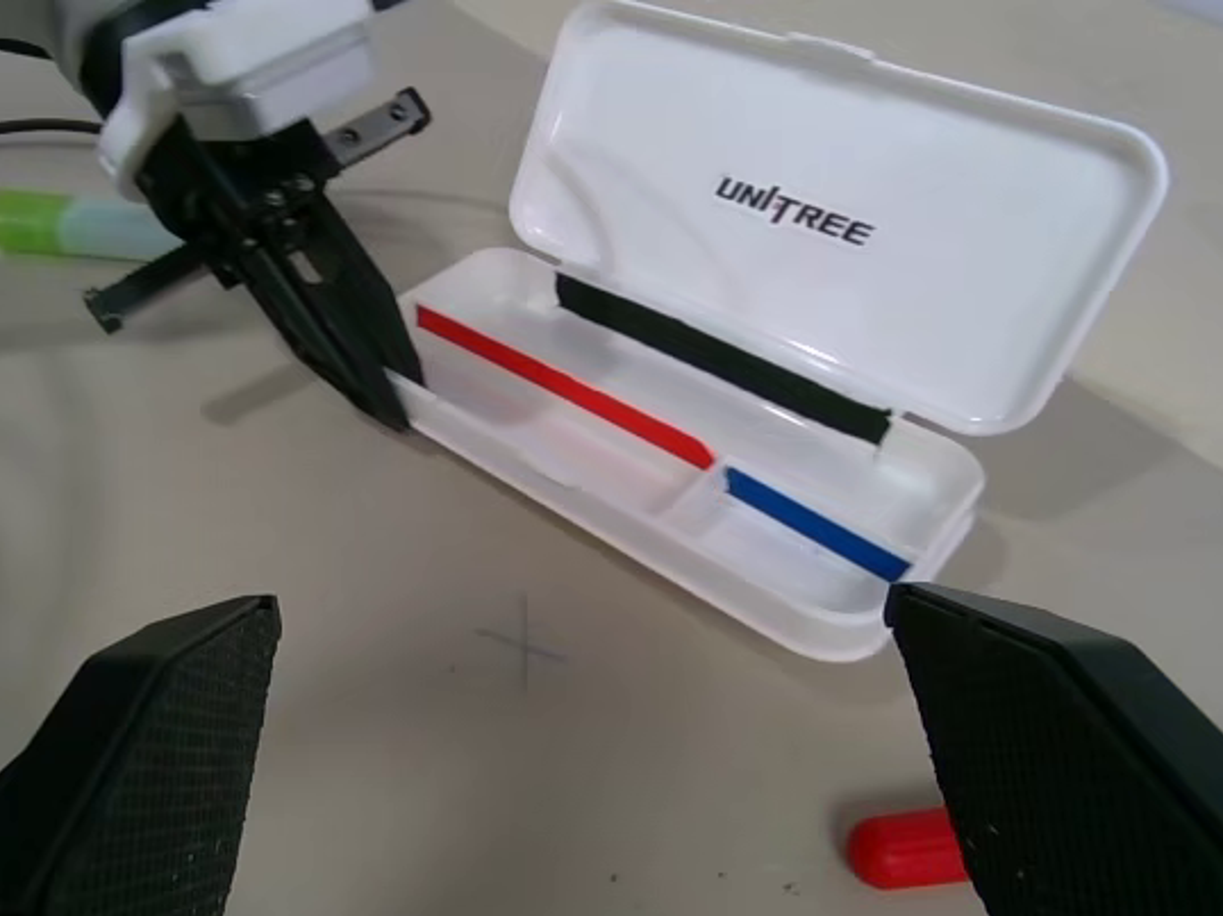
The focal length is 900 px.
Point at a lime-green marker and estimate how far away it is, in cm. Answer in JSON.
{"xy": [19, 221], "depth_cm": 35.3}
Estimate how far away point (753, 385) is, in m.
0.305
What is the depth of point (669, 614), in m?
0.256
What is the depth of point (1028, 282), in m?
0.252
